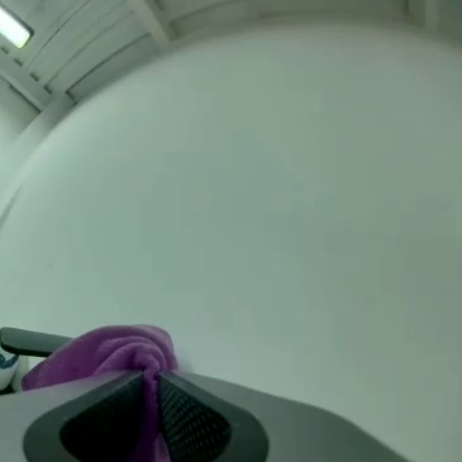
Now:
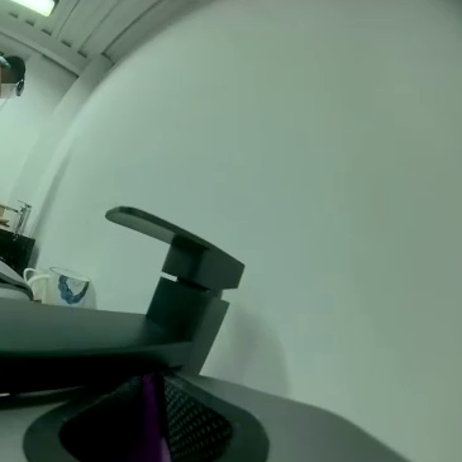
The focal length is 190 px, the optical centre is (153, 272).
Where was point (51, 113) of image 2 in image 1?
[9, 146]
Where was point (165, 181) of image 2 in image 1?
[92, 250]
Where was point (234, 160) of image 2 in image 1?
[152, 236]
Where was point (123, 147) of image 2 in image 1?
[63, 202]
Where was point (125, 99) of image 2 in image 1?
[75, 147]
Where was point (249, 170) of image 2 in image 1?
[164, 249]
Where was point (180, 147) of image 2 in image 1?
[109, 214]
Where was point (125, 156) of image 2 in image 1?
[64, 213]
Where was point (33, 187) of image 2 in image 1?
out of view
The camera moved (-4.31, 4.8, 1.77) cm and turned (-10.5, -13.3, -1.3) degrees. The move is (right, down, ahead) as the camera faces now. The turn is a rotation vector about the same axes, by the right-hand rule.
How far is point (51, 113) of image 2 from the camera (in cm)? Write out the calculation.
Same point in image 1: (9, 146)
Lens distortion: too large to triangulate
Depth by eye ~ 145.6 cm
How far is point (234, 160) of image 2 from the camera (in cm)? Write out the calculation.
Same point in image 1: (152, 236)
Lens distortion: too large to triangulate
Depth by eye ~ 19.6 cm
